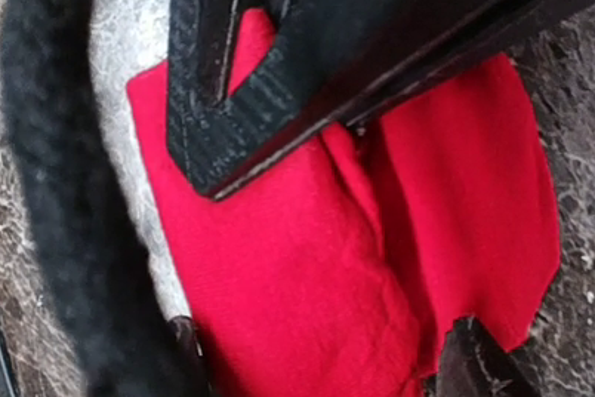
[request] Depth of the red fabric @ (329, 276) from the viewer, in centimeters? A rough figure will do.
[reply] about 8 centimeters
